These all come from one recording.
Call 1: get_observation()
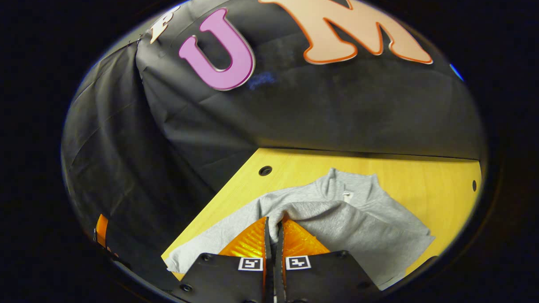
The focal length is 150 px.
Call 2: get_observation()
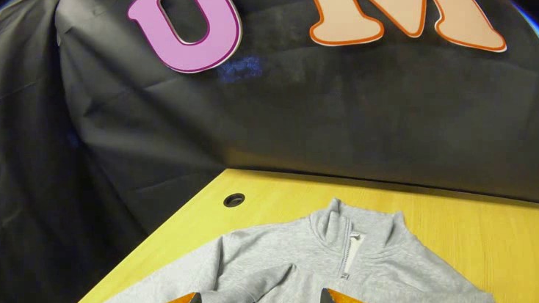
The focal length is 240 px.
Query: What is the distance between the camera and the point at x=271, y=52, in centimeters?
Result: 42.2 cm
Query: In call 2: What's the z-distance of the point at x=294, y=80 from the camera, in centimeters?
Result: 44.0 cm
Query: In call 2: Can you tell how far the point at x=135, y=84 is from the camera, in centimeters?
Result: 58.7 cm
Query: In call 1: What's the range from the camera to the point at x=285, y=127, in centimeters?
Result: 47.0 cm
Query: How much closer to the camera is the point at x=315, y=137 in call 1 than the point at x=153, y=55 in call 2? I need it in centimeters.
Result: 6.8 cm
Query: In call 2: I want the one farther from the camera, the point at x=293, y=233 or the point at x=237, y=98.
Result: the point at x=237, y=98
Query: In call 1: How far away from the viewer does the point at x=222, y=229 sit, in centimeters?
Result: 34.8 cm
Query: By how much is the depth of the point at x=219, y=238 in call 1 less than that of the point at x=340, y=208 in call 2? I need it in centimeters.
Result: 11.9 cm
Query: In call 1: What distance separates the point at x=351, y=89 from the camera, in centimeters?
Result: 27.7 cm
